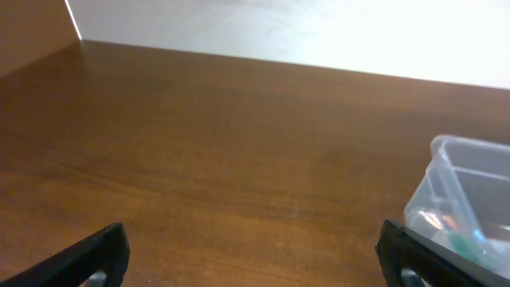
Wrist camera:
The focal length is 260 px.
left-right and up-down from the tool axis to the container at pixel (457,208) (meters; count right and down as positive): (0.152, 0.056)
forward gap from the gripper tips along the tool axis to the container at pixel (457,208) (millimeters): 81
